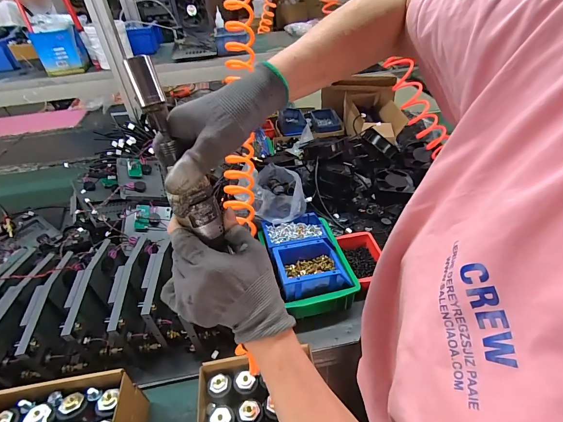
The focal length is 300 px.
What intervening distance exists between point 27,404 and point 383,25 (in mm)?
691

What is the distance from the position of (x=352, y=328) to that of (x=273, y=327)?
421 millimetres

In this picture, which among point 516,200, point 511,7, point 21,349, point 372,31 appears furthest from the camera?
point 21,349

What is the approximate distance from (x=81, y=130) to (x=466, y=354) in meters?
1.82

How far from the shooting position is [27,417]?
429 millimetres

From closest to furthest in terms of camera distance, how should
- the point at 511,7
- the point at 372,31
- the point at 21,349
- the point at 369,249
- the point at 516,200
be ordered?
the point at 516,200 → the point at 511,7 → the point at 372,31 → the point at 21,349 → the point at 369,249

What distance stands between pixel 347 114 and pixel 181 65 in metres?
0.63

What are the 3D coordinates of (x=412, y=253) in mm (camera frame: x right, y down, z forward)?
(125, 41, 293)

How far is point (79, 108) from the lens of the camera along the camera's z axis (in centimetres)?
171.0

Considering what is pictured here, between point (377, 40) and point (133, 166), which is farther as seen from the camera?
point (133, 166)

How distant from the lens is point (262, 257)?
29.1 cm

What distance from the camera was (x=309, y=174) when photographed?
3.078 feet

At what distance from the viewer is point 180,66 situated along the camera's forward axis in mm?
851

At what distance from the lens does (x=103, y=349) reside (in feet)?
1.93

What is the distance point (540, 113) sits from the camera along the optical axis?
0.20 meters

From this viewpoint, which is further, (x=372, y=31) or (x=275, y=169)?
(x=275, y=169)

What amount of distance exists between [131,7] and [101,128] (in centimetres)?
74.7

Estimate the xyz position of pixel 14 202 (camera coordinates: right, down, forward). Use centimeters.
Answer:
(-98.9, -3.1, 110.7)

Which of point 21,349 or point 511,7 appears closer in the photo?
point 511,7

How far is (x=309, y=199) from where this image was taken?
0.80 metres

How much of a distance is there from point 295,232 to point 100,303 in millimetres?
452

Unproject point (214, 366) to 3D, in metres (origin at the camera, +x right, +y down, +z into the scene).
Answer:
(-0.117, 0.268, 0.517)

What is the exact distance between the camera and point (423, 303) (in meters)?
0.26
